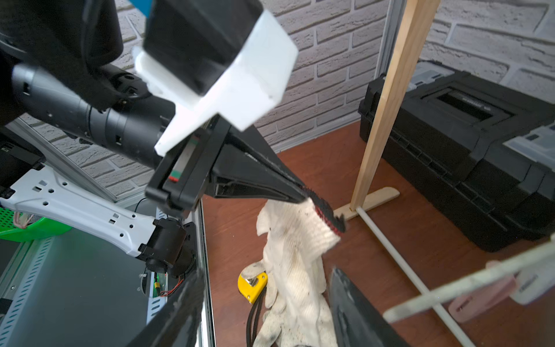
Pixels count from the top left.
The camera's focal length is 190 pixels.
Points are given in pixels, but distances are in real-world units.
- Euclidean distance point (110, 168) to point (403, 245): 822 millimeters.
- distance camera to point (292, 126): 717 millimeters.
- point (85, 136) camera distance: 138 millimeters.
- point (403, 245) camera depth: 405 millimeters.
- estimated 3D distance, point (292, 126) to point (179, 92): 663 millimeters.
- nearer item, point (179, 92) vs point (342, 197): Point (179, 92).
